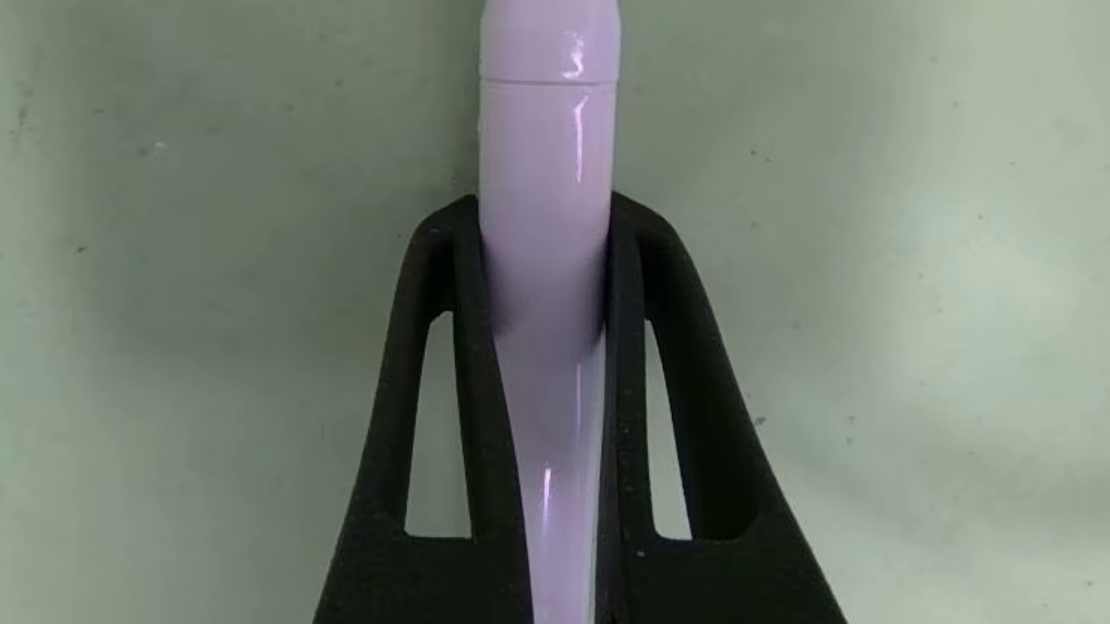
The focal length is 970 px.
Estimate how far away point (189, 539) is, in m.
0.14
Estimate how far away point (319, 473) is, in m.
0.14
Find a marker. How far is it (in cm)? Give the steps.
Pixel: (549, 24)
Opposite edges: (481, 211), (608, 217)
Span in the image = √((608 - 481)² + (217 - 211)²) = 127 px
Real span ≈ 1.9 cm
Distance from the camera = focal length × real span / span in the image = 970 × 1.9 / 127 = 14.5 cm
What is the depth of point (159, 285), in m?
0.13
